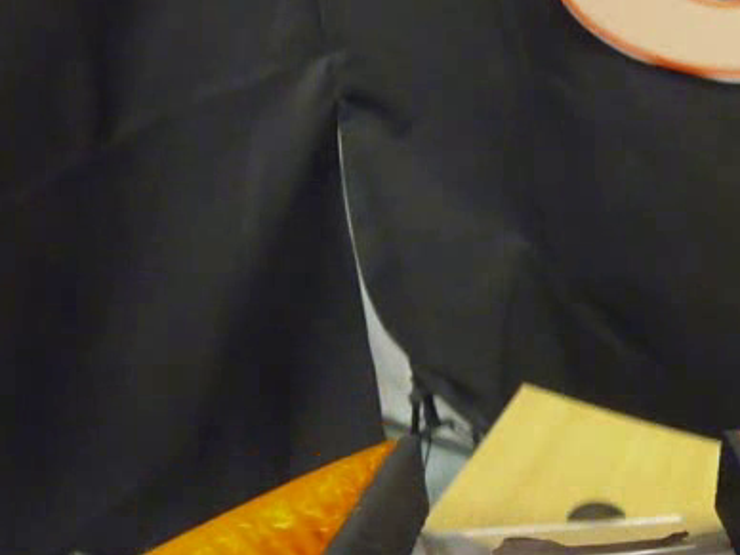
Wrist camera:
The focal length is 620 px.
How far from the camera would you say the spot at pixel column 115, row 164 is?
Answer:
The depth of the spot at pixel column 115, row 164 is 0.570 m.
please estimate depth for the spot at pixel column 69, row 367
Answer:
Relative to the camera, the spot at pixel column 69, row 367 sits at a depth of 0.590 m.
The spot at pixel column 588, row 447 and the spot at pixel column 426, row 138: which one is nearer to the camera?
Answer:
Between the spot at pixel column 588, row 447 and the spot at pixel column 426, row 138, the lens is nearest to the spot at pixel column 588, row 447.
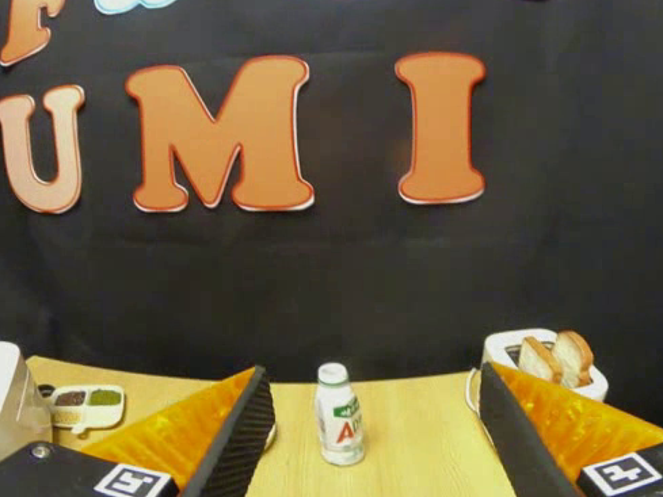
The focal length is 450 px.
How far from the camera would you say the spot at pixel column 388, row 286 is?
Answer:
The depth of the spot at pixel column 388, row 286 is 0.812 m.
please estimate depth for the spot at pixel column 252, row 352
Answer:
Relative to the camera, the spot at pixel column 252, row 352 sits at a depth of 0.875 m.
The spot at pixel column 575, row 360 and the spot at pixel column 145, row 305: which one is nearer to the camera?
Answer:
Between the spot at pixel column 575, row 360 and the spot at pixel column 145, row 305, the lens is nearest to the spot at pixel column 575, row 360.
